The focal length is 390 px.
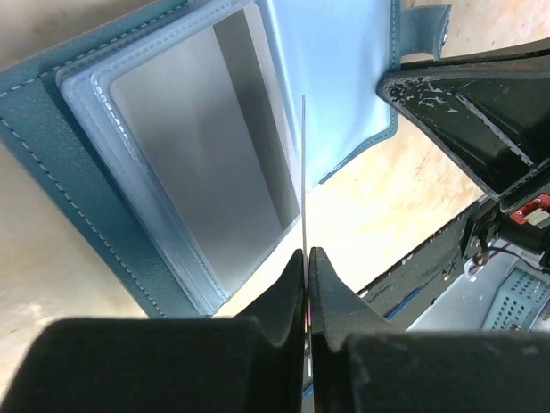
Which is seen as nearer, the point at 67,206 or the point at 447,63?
the point at 67,206

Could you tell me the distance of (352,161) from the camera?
21.1 cm

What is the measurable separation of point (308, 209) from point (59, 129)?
0.438 feet

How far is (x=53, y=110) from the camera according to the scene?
87mm

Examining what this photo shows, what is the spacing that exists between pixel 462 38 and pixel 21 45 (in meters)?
0.236

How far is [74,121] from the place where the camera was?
0.089 metres

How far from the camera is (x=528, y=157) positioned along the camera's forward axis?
0.162m

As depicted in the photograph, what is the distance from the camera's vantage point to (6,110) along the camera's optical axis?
0.281ft

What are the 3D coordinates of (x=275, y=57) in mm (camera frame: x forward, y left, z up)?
(130, 0, 50)

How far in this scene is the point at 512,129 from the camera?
16.6 cm

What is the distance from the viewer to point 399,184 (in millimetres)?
263

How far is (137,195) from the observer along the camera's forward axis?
4.04 inches

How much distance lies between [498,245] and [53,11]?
556 mm

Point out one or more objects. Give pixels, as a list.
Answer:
- clear pocket [193, 161]

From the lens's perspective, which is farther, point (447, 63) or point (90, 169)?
point (447, 63)

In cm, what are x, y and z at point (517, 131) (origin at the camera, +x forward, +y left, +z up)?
(16.6, -11.1, 3.4)

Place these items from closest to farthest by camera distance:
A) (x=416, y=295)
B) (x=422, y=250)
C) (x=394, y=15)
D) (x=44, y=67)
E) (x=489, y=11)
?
1. (x=44, y=67)
2. (x=394, y=15)
3. (x=489, y=11)
4. (x=422, y=250)
5. (x=416, y=295)

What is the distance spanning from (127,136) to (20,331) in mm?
79
